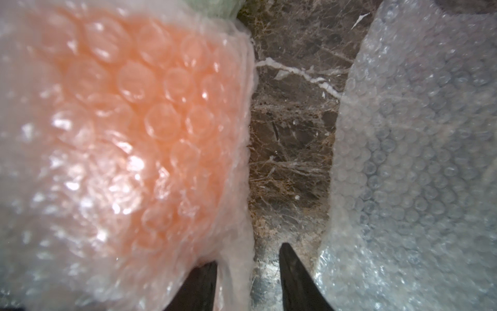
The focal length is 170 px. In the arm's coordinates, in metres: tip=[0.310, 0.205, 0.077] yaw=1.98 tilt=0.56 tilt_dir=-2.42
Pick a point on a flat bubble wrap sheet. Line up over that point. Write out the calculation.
Flat bubble wrap sheet: pixel (416, 161)
Going straight down, the gripper lands at: (262, 218)
Gap right in the picture: about 0.124 m
Gap up in the picture: about 0.049 m
Picture right, in the arm's axes = (cos(yaw), sin(yaw)) = (cos(1.98), sin(1.98)) = (-0.398, 0.917)
Picture up, in the arm's axes = (-sin(yaw), cos(yaw)) = (-0.917, -0.398)
Move = gap right * picture right + gap up * picture up = 0.124 * (-0.398, 0.917) + 0.049 * (-0.917, -0.398) = (-0.094, 0.094) m
Goal = tip + move = (0.310, 0.205) + (-0.094, 0.094) = (0.216, 0.299) m
Distance to move = sqrt((-0.094)^2 + 0.094^2) = 0.133 m
Already lined up (within 0.02 m)? 0.133 >= 0.02, so no
